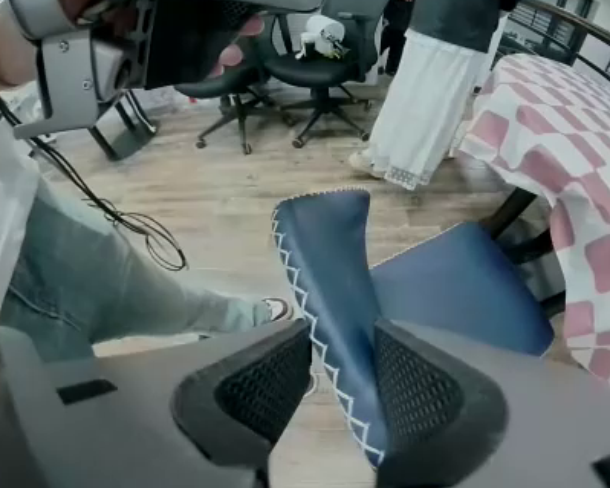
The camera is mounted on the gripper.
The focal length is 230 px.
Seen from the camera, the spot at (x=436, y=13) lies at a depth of 441 mm.
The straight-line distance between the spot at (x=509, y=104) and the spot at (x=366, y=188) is 890 mm.
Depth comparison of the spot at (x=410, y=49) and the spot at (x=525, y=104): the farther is the spot at (x=410, y=49).
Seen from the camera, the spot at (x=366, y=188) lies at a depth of 1164 mm.
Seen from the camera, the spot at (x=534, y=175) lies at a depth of 244 mm.
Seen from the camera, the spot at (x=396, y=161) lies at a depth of 915 mm.
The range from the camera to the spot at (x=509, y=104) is 277 mm.
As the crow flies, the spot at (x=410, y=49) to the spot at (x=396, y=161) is 470 mm.
